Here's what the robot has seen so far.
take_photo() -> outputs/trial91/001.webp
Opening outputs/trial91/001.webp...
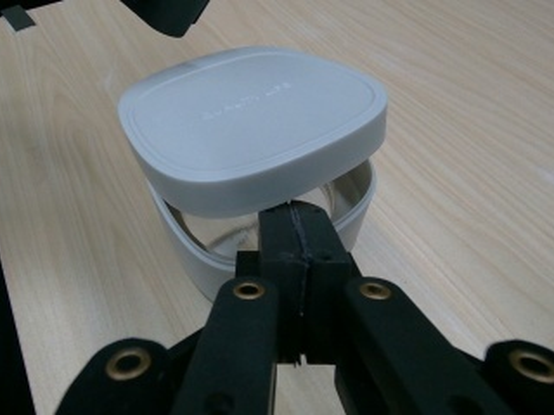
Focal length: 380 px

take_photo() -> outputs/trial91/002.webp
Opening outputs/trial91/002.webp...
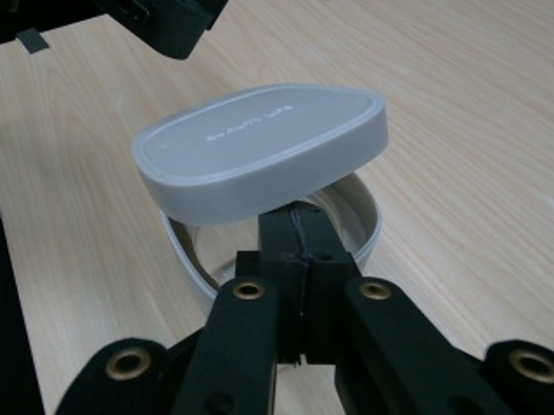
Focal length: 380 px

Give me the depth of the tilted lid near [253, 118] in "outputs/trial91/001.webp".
Approximately 10.6 centimetres
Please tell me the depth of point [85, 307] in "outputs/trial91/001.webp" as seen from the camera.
Approximately 20.4 centimetres
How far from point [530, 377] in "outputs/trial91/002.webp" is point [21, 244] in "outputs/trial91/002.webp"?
Approximately 27.8 centimetres
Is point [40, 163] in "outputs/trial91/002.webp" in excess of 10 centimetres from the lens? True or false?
True
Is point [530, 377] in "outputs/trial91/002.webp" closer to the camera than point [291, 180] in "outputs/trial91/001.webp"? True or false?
True
